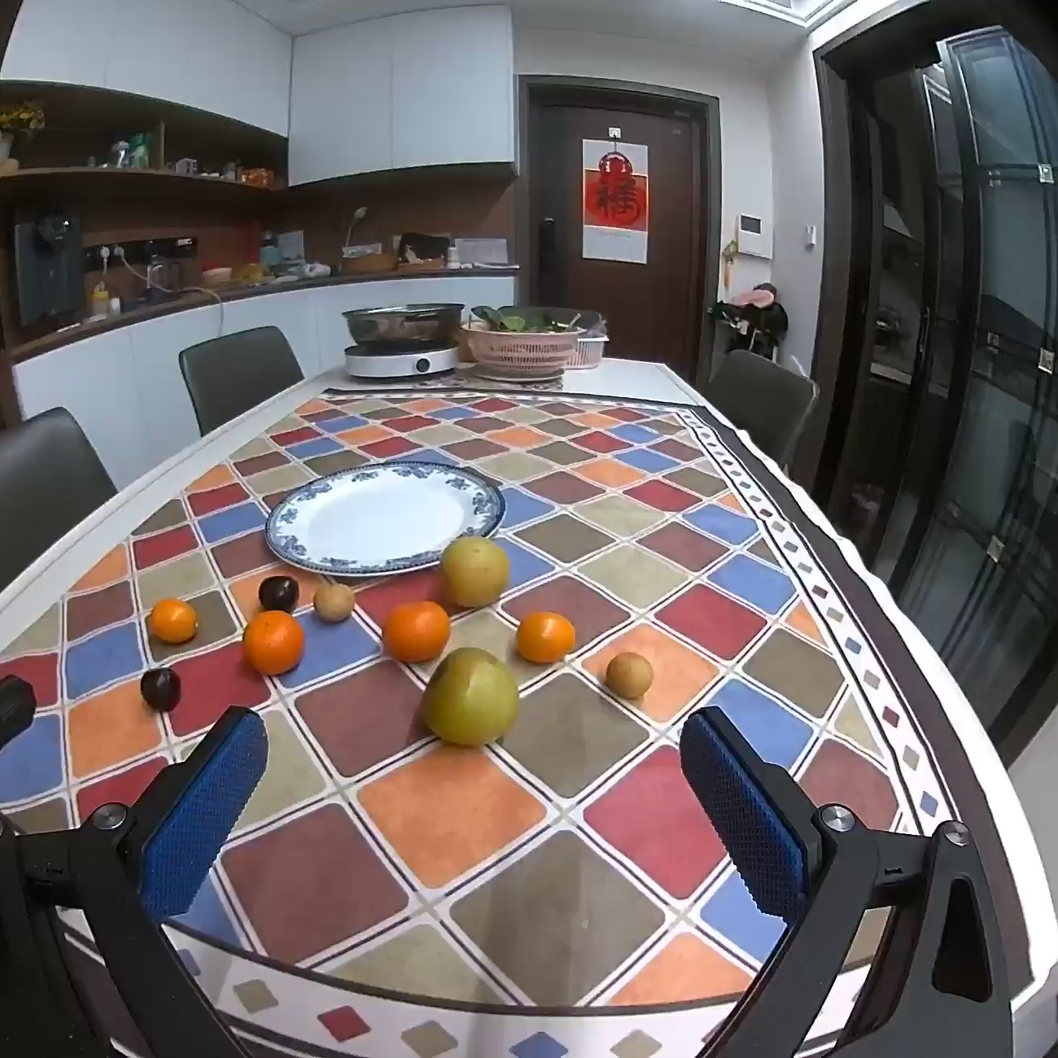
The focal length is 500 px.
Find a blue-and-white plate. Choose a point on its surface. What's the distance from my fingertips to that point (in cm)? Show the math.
Where the fingertips would meet: at (478, 699), depth ≈ 12.9 cm
Blue-and-white plate: at (373, 519), depth ≈ 45.6 cm
Ahead = object depth − fingertip depth = 45.6 − 12.9 = 32.7 cm
Right of the fingertips ≈ -9.4 cm
Down from the fingertips ≈ -7.5 cm
Straight-line distance = √(ahead² + right² + down²) = √(32.7² + (-9.4)² + (-7.5)²) = 34.8 cm
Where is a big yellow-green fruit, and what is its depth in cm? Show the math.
Location: (473, 699)
Edges: (450, 741), (494, 657)
Apparent size = √((494 − 450)² + (741 − 657)²) = 95 px
Actual size ≈ 4.7 cm
Depth = focal length × actual size / apparent size = 500 × 4.7 / 95 = 24.7 cm
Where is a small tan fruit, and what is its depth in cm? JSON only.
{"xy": [631, 674], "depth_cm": 26.5}
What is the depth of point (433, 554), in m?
0.384
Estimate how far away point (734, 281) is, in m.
1.918
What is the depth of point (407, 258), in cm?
199.5
